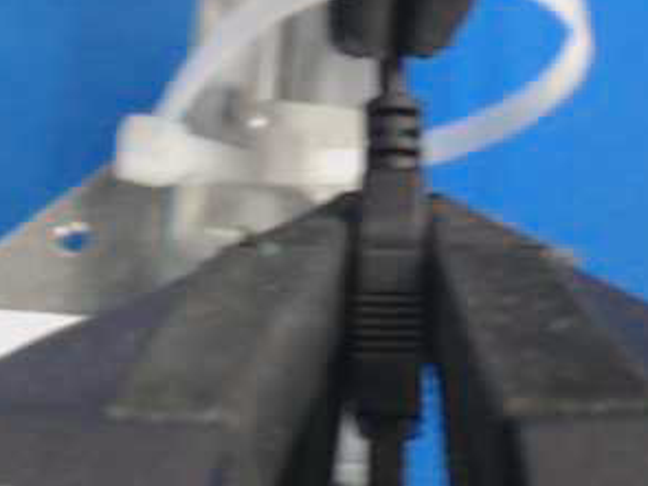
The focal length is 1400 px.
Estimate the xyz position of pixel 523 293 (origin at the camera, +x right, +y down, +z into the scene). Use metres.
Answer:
(0.015, 0.004, 0.107)

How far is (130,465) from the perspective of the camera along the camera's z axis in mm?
73

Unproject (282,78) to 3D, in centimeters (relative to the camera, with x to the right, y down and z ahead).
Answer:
(-0.6, -2.3, 19.2)

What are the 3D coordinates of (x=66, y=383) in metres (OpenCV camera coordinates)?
(-0.015, 0.008, 0.084)

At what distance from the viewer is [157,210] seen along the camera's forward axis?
0.188 metres

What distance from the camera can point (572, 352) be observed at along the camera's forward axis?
9.0 centimetres

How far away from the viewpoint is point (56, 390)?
3.26 inches

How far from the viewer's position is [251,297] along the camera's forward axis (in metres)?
0.106

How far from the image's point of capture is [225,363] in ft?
0.292

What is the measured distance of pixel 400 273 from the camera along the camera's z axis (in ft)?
0.453

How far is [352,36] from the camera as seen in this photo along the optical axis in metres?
0.164

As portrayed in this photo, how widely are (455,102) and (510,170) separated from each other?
0.047 ft

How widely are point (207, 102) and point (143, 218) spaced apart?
1.8 cm

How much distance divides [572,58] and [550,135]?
72mm

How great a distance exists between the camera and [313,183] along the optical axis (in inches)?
6.94

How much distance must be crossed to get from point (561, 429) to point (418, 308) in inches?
2.50

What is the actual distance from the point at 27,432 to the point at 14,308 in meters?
0.108
